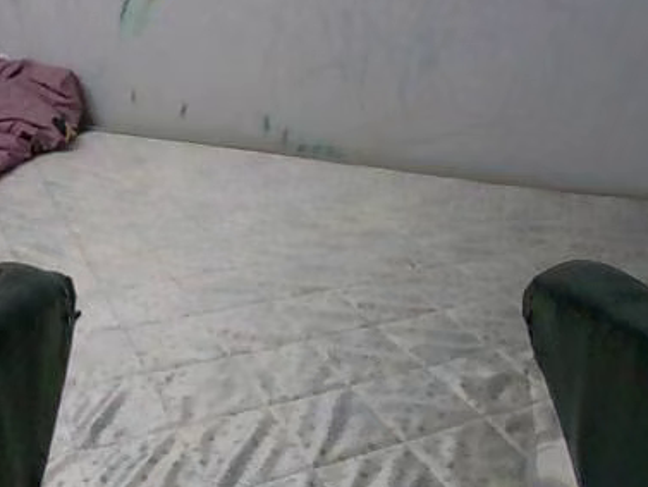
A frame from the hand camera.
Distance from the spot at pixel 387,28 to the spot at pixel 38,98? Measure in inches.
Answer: approx 27.7 in
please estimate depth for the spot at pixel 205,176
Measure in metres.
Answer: 1.237 m from the camera.
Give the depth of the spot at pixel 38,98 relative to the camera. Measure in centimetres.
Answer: Around 136.5 cm.
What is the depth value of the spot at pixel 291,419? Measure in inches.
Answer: Depth: 26.6 in.
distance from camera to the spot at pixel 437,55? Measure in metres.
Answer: Around 1.223 m.
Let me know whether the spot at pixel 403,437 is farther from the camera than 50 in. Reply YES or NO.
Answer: NO
